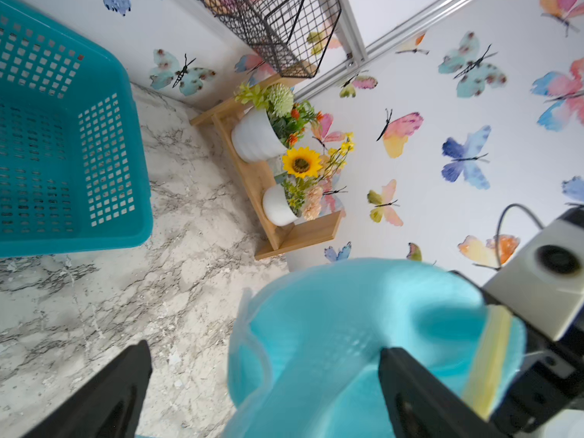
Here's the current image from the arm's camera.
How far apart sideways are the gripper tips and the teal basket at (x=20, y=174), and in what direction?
304 mm left
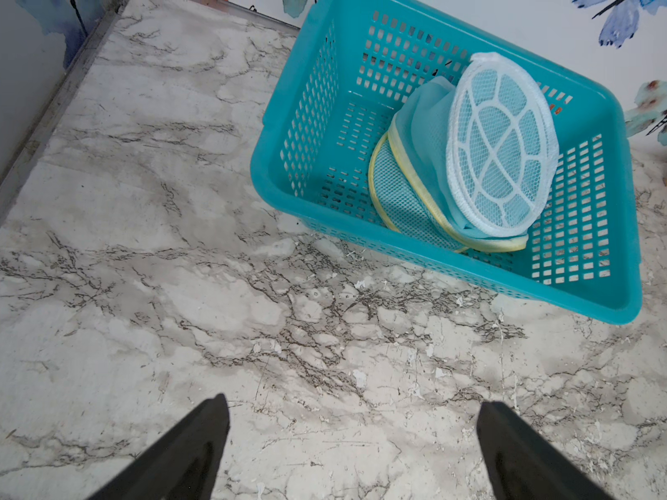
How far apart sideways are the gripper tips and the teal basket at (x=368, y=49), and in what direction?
20 mm right
